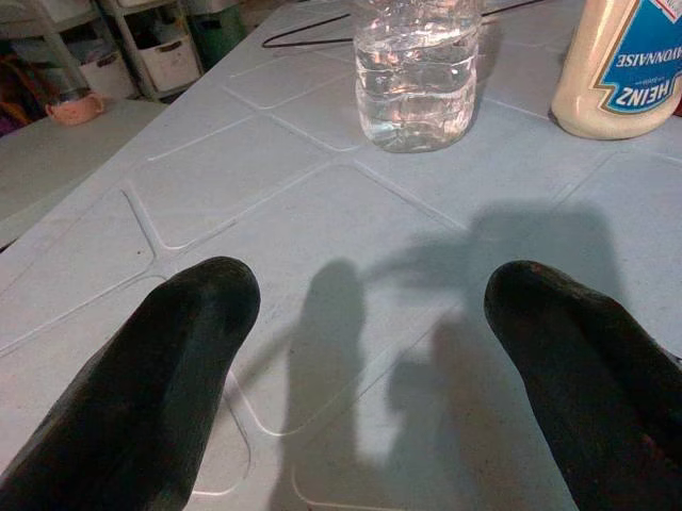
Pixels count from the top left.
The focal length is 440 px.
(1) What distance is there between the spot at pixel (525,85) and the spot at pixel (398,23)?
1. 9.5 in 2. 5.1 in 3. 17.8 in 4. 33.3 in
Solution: 2
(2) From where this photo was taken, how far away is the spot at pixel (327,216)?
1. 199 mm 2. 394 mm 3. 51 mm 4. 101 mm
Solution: 1
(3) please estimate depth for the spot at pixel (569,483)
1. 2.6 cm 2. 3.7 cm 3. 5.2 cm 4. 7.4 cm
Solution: 4
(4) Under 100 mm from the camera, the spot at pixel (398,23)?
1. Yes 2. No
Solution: 2
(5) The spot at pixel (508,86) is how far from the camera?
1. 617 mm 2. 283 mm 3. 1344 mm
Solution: 2
